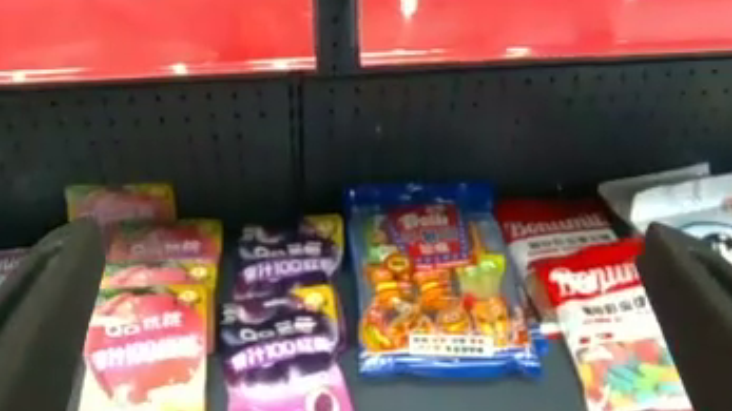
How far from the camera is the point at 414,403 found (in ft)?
1.991

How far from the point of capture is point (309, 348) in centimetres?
62.9

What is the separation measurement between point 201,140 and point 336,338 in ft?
0.844

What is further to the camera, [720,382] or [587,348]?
[587,348]

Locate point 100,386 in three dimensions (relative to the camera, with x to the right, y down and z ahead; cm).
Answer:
(-23.7, 16.2, 59.1)

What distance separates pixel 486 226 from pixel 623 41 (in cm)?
43.1

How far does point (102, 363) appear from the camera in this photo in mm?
599

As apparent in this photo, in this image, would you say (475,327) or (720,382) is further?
(475,327)

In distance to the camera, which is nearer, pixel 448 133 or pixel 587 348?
pixel 587 348

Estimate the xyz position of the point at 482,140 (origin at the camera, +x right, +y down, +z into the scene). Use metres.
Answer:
(0.126, -0.070, 0.776)

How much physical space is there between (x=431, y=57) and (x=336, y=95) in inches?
16.49

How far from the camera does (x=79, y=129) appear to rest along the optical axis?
0.710m

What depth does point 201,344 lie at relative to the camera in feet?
2.007

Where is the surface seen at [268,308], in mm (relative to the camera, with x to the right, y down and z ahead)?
(-95, 102, 666)

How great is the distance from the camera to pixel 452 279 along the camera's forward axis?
2.221 feet

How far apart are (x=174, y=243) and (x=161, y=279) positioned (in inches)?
2.52

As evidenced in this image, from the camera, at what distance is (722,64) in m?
0.768

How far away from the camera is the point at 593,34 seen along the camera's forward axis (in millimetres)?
313

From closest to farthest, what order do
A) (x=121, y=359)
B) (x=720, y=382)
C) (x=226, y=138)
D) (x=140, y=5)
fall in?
(x=720, y=382) < (x=140, y=5) < (x=121, y=359) < (x=226, y=138)

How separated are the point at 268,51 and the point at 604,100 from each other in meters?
0.564

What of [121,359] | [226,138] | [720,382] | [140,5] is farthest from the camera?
[226,138]

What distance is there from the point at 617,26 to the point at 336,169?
1.574ft

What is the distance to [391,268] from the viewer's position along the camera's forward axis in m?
0.679
